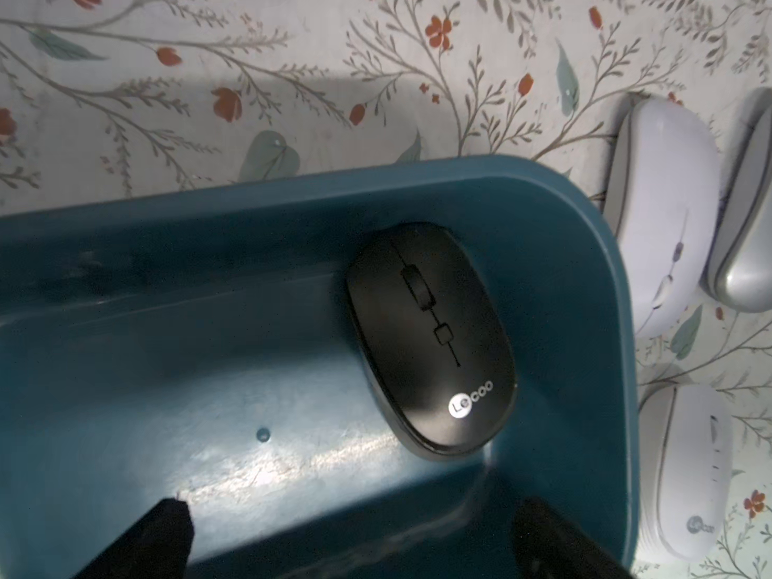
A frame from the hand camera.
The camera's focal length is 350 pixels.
wrist camera vertical offset from the gripper axis to the white mouse located at 660,211
6 cm up

Tell me the end-effector-frame translation to the black mouse located at 433,335.
3 cm right, 2 cm up, 5 cm forward

In which lateral direction, left or right, does the white mouse located at 660,211 sit relative to the gripper?
right

Tell me how much farther the gripper must advance to line up with the white mouse located at 660,211.
about 10 cm

